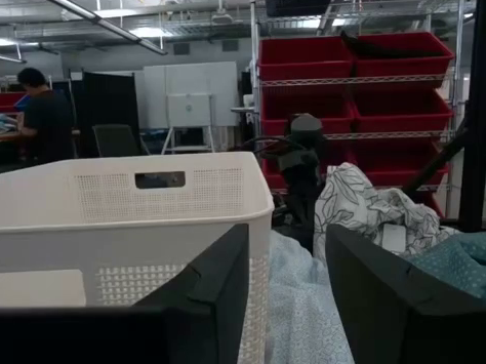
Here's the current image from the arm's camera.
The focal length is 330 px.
Compared with the jaws, the leaf-print garment located at x=354, y=191 is off to the right.
The leaf-print garment located at x=354, y=191 sits 53 cm from the camera.
